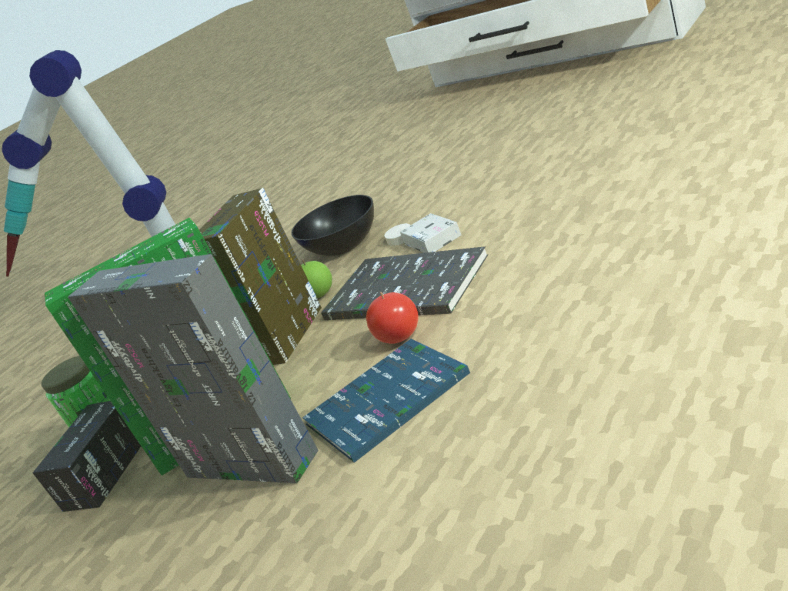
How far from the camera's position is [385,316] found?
3.553 ft

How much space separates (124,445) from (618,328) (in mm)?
688

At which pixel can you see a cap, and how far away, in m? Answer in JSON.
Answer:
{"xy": [395, 235], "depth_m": 1.407}

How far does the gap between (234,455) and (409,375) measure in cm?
24.0

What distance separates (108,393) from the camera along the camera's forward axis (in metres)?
0.993

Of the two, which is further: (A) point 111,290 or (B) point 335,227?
(B) point 335,227

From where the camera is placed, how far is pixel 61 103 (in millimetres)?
1461

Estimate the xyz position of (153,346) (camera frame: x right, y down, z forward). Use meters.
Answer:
(-0.270, 0.057, 0.890)

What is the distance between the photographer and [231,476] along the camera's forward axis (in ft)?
3.234

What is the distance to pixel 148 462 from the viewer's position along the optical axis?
1.097 m

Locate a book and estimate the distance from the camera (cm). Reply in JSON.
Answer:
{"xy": [385, 398], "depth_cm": 99.7}

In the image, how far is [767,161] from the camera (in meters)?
1.174

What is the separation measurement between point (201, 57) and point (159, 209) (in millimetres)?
3476

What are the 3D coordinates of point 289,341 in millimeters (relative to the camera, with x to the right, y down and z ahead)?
(-159, 70, 1209)

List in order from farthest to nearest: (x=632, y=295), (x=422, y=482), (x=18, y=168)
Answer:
(x=18, y=168) > (x=632, y=295) > (x=422, y=482)

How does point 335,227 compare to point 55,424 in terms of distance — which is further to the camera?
point 335,227

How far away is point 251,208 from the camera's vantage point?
116.9 centimetres

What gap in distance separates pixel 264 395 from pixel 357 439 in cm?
12.8

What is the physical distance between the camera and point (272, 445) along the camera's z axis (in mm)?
910
